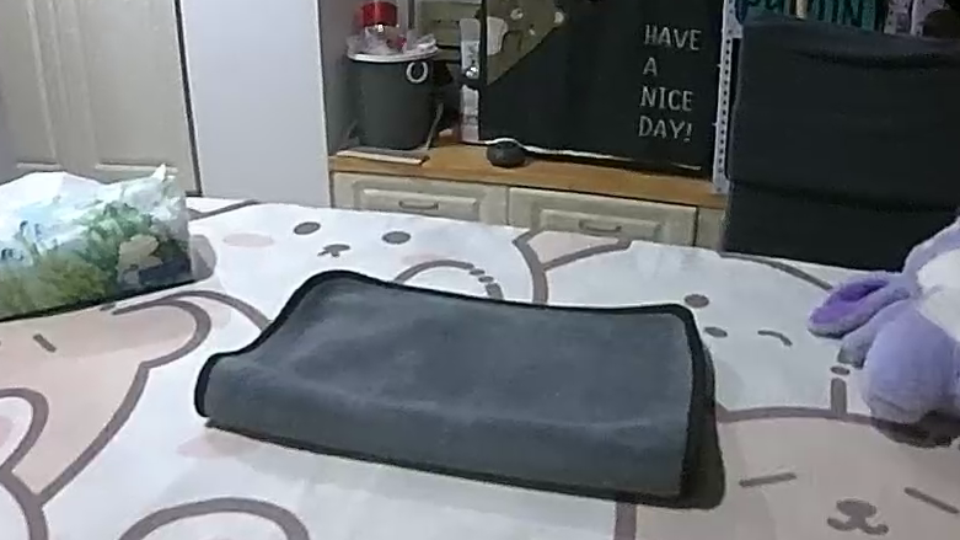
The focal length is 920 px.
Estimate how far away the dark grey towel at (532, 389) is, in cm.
57.3
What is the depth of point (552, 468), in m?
0.500
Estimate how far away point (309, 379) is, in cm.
55.8
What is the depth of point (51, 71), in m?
2.617
